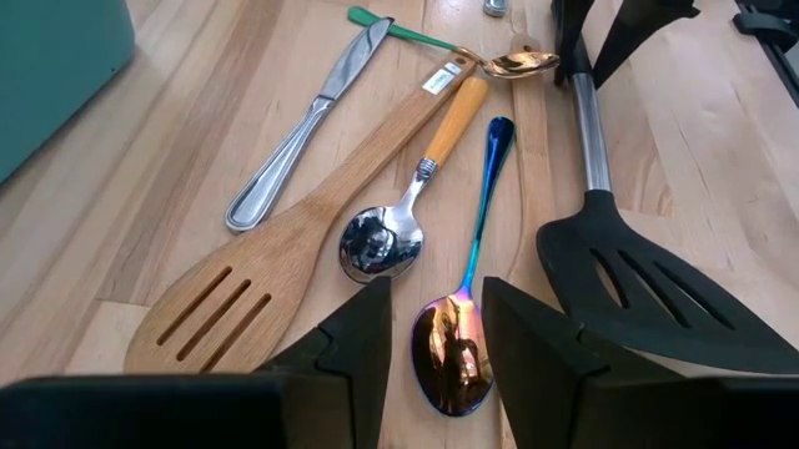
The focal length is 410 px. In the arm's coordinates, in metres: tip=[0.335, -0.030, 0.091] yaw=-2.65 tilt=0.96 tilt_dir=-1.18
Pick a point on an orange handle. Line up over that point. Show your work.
Orange handle: at (470, 95)
Spot straight below the gripper: (397, 383)
Offset right in the image ≈ 0.047 m
Offset up in the image ≈ 0.193 m
Image right, in the arm's axes = (cos(yaw), sin(yaw)) = (cos(-2.65), sin(-2.65)) = (-0.882, -0.472)
Image up, in the arm's axes = (-sin(yaw), cos(yaw)) = (0.472, -0.882)
Move = offset right × image right + offset up × image up = 0.047 × (-0.882, -0.472) + 0.193 × (0.472, -0.882) = (0.050, -0.192) m
New position = tip + move = (0.335, -0.030) + (0.050, -0.192) = (0.385, -0.222) m
Length of the move = √(0.050² + (-0.192)²) = 0.198 m
Lined up to begin with (within 0.02 m)? 0.198 ≥ 0.02, so no
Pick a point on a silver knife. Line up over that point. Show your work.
Silver knife: at (256, 198)
Spot straight below the gripper: (397, 383)
Offset right in the image ≈ -0.081 m
Offset up in the image ≈ 0.093 m
Image right, in the arm's axes = (cos(yaw), sin(yaw)) = (cos(-2.65), sin(-2.65)) = (-0.882, -0.472)
Image up, in the arm's axes = (-sin(yaw), cos(yaw)) = (0.472, -0.882)
Move = offset right × image right + offset up × image up = -0.081 × (-0.882, -0.472) + 0.093 × (0.472, -0.882) = (0.115, -0.044) m
New position = tip + move = (0.335, -0.030) + (0.115, -0.044) = (0.450, -0.074) m
Length of the move = √(0.115² + (-0.044)²) = 0.123 m
Lined up to begin with (within 0.02 m)? 0.123 ≥ 0.02, so no
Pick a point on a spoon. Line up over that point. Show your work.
Spoon: at (447, 342)
Spot straight below the gripper: (397, 383)
Offset right in the image ≈ 0.020 m
Offset up in the image ≈ 0.014 m
Image right, in the arm's axes = (cos(yaw), sin(yaw)) = (cos(-2.65), sin(-2.65)) = (-0.882, -0.472)
Image up, in the arm's axes = (-sin(yaw), cos(yaw)) = (0.472, -0.882)
Move = offset right × image right + offset up × image up = 0.020 × (-0.882, -0.472) + 0.014 × (0.472, -0.882) = (-0.011, -0.022) m
New position = tip + move = (0.335, -0.030) + (-0.011, -0.022) = (0.324, -0.052) m
Length of the move = √((-0.011)² + (-0.022)²) = 0.025 m
Lined up to begin with (within 0.02 m)? 0.025 ≥ 0.02, so no
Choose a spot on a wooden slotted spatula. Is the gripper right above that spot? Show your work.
Wooden slotted spatula: at (215, 324)
Spot straight below the gripper: (397, 383)
Offset right in the image ≈ -0.084 m
Offset up in the image ≈ 0.020 m
Image right, in the arm's axes = (cos(yaw), sin(yaw)) = (cos(-2.65), sin(-2.65)) = (-0.882, -0.472)
Image up, in the arm's axes = (-sin(yaw), cos(yaw)) = (0.472, -0.882)
Move = offset right × image right + offset up × image up = -0.084 × (-0.882, -0.472) + 0.020 × (0.472, -0.882) = (0.084, 0.022) m
New position = tip + move = (0.335, -0.030) + (0.084, 0.022) = (0.419, -0.008) m
Length of the move = √(0.084² + 0.022²) = 0.087 m
Lined up (within 0.02 m)? 0.087 ≥ 0.02, so no
